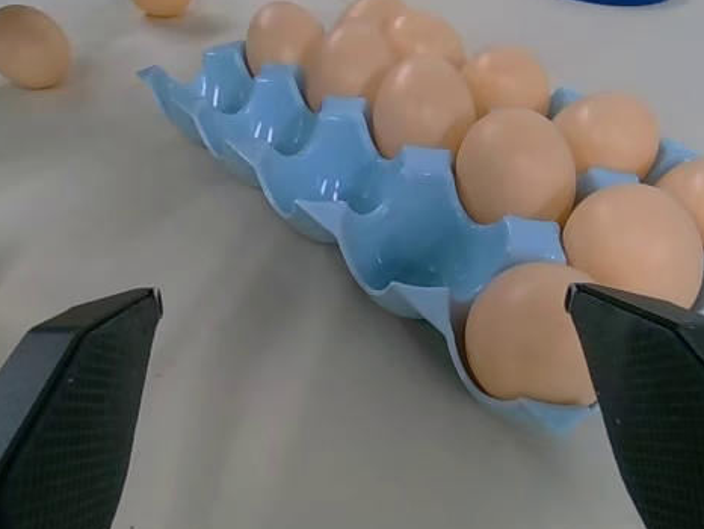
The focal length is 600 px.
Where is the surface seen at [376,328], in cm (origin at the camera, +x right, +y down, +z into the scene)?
(0.8, 2.0, 18.8)

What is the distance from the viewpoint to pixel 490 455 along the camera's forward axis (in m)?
0.16

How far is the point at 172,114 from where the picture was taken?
24.4 centimetres

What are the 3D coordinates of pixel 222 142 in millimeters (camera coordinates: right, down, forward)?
(-50, -47, 228)

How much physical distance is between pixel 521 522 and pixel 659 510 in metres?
0.07

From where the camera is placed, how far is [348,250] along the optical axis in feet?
0.57

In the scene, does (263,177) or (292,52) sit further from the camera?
(292,52)

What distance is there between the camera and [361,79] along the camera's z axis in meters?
0.23

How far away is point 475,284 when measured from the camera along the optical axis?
0.573 feet

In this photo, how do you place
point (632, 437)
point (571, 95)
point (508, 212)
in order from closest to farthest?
point (632, 437), point (508, 212), point (571, 95)

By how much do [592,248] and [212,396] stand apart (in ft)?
0.37

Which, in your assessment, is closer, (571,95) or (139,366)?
(139,366)

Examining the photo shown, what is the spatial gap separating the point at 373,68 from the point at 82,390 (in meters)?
0.19

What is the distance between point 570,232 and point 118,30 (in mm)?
310

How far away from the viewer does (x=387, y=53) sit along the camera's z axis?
237mm

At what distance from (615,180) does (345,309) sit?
0.10m

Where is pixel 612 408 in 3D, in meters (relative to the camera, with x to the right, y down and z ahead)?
(0.040, 0.022, 0.091)

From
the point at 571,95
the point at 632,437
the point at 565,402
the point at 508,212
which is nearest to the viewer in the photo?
the point at 632,437

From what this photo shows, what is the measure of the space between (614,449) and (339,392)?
90 millimetres

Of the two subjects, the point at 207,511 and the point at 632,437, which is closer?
the point at 632,437

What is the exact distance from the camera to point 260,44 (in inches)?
10.32

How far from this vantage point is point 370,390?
17.0 cm

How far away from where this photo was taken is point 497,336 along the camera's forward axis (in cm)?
14.3
